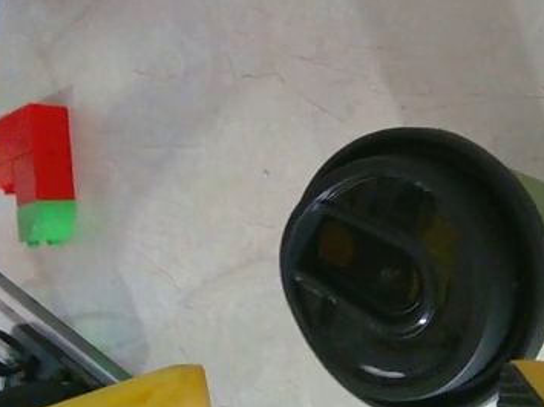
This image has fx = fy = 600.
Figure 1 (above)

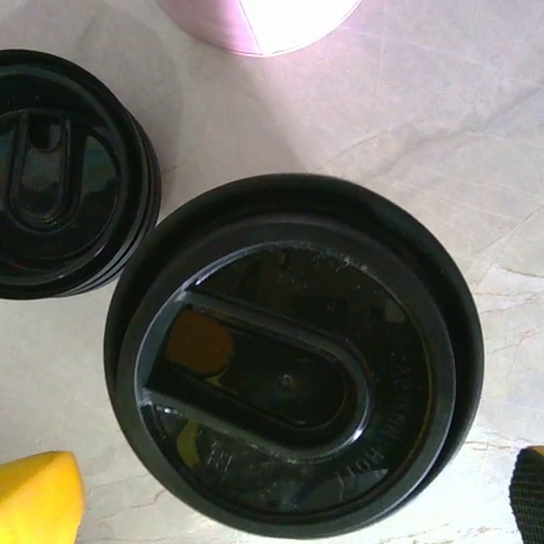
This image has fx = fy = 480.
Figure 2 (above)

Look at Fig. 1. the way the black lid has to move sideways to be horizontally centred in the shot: left.
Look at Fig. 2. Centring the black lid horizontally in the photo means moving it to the right.
